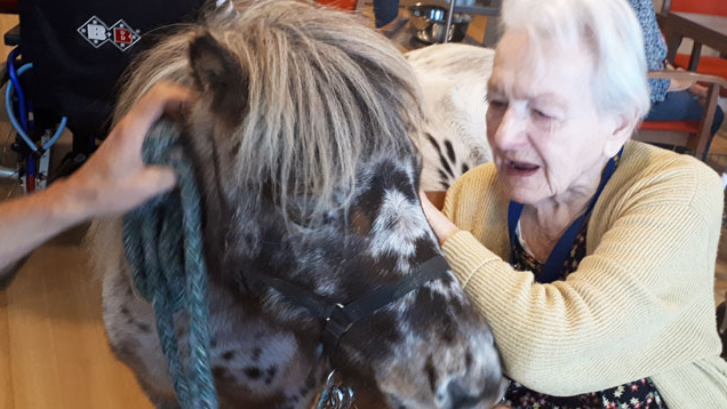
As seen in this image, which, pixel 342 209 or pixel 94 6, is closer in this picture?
pixel 342 209

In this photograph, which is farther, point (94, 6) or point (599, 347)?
point (94, 6)

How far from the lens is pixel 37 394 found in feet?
7.33

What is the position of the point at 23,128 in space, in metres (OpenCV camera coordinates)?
(-1.15, -0.26, 2.74)

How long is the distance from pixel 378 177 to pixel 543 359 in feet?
1.07

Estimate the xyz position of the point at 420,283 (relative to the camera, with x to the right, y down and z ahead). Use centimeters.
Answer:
(7, 10, 101)

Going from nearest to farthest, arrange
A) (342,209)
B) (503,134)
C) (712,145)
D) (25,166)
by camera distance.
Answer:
(342,209), (503,134), (25,166), (712,145)

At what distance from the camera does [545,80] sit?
1.13 metres

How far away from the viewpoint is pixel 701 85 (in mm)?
4396

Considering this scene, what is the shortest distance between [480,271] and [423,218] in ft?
0.37

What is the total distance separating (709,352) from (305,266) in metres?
0.66

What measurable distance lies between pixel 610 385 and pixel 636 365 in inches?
1.9

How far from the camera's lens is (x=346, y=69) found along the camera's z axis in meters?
1.03

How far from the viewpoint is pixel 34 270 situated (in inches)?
111

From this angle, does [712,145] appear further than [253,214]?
Yes

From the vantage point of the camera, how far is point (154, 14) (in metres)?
2.38

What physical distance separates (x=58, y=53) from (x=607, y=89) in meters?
1.86

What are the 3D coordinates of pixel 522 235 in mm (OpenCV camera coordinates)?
(284, 56, 1363)

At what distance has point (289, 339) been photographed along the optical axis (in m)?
1.23

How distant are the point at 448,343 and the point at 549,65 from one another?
1.44ft

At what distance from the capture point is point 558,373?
1025mm

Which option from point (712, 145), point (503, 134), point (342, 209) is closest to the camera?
point (342, 209)

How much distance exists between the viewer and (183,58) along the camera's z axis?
3.65 ft
